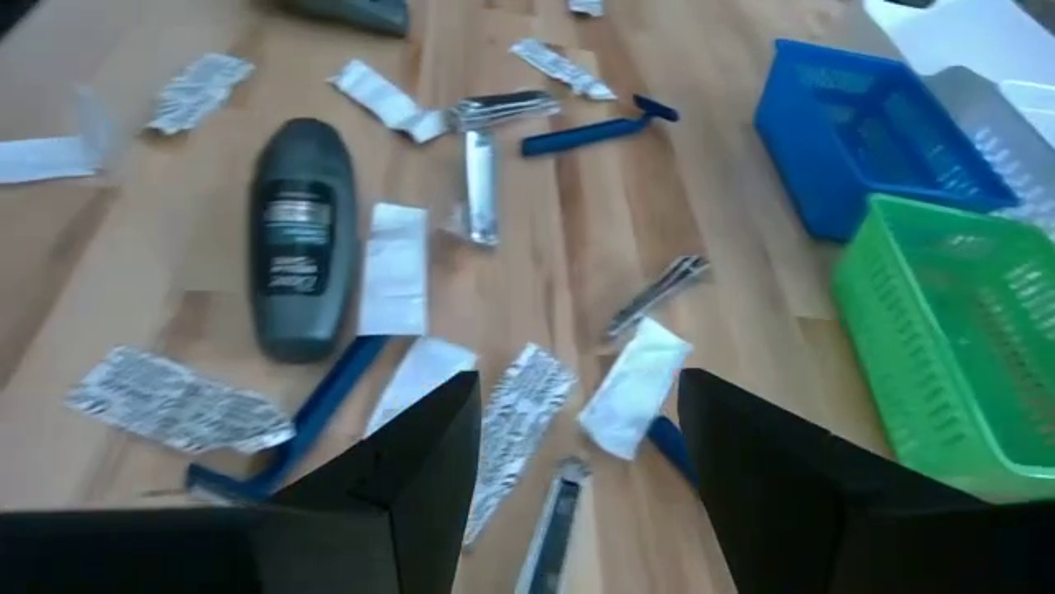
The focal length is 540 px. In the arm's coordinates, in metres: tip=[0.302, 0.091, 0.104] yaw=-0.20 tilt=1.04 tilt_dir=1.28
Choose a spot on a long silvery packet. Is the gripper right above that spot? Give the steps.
Long silvery packet: pixel (529, 48)
Going straight down, the gripper lands at: (517, 537)
Offset right in the image ~ -0.003 m
Offset up in the image ~ 0.348 m
Image right, in the arm's axes = (cos(yaw), sin(yaw)) = (cos(-0.20), sin(-0.20)) = (0.980, -0.199)
Image up, in the arm's axes = (-sin(yaw), cos(yaw)) = (0.199, 0.980)
Move = offset right * image right + offset up * image up = -0.003 * (0.980, -0.199) + 0.348 * (0.199, 0.980) = (0.066, 0.342) m
Target = tip + move = (0.302, 0.091) + (0.066, 0.342) = (0.368, 0.433) m
Distance to move = sqrt(0.066**2 + 0.342**2) = 0.348 m
Lined up (within 0.02 m)? 0.348 >= 0.02, so no
